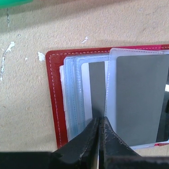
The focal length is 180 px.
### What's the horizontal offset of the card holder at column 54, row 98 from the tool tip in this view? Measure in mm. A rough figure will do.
Left: 37 mm.

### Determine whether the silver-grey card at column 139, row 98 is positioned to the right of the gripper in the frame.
Yes.

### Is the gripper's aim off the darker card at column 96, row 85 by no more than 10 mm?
No.

